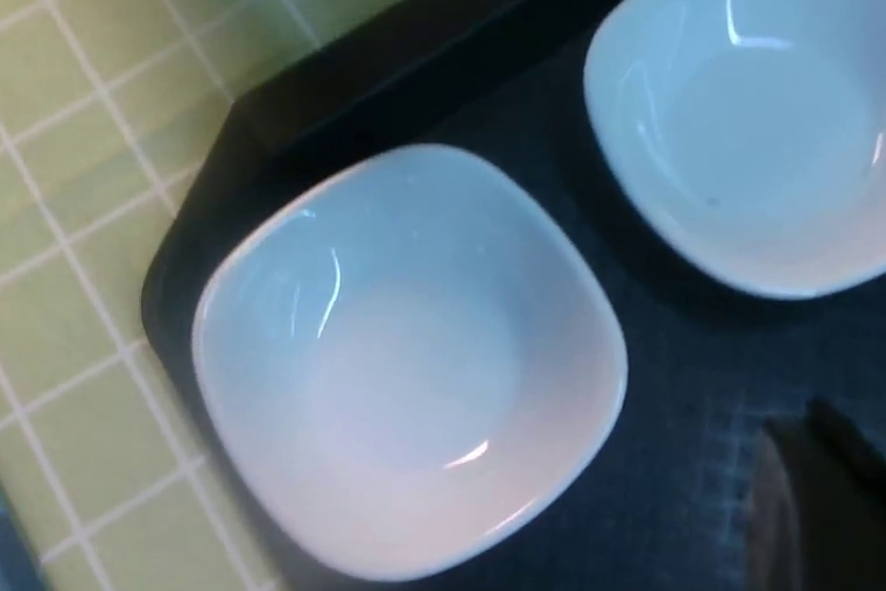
[request] The white plate near [414, 365] less wide than 7.6cm? (yes/no)
[reply] no
[request] From this vantage point, how far off is the white plate near [414, 365]? Answer in a sentence.
[reply] I'd say 35.4cm.
